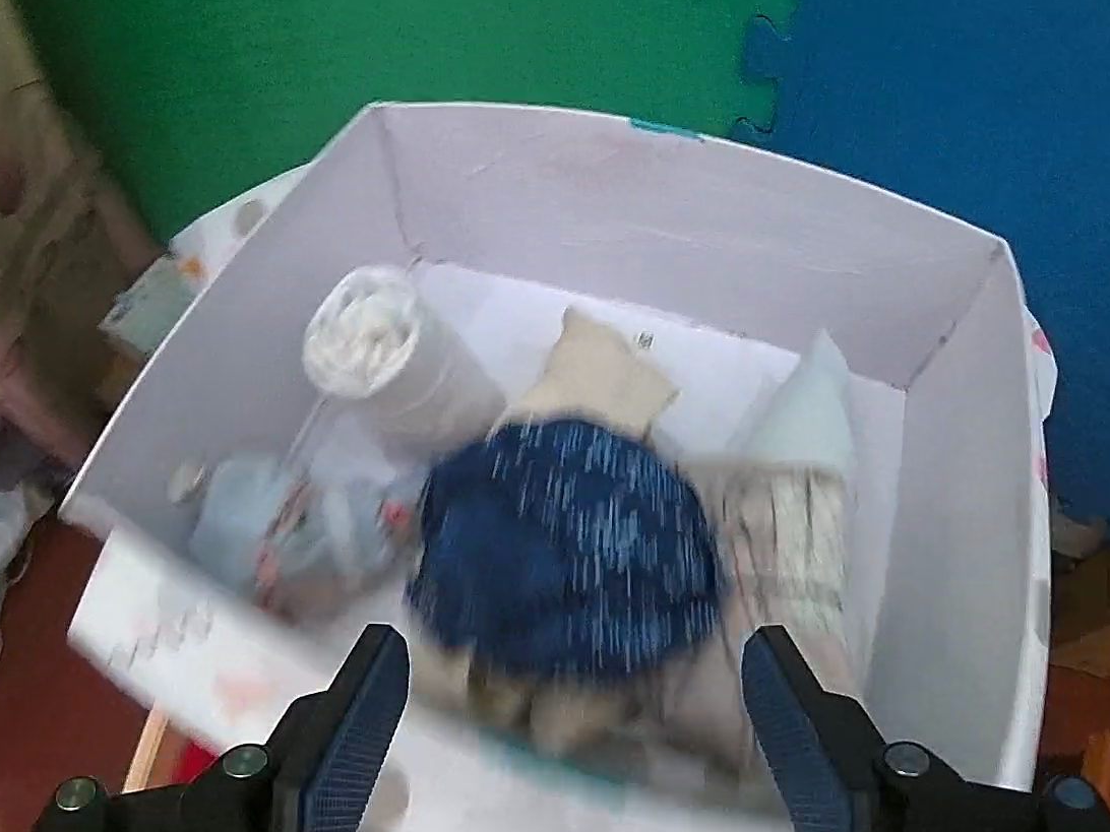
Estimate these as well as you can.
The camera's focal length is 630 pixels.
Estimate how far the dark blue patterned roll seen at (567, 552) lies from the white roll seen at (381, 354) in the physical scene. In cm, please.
approx. 11.3 centimetres
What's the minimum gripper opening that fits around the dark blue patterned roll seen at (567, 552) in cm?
approx. 7.8 centimetres
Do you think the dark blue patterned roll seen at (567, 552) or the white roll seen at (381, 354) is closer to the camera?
the dark blue patterned roll
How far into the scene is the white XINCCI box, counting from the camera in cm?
approx. 25.8 centimetres
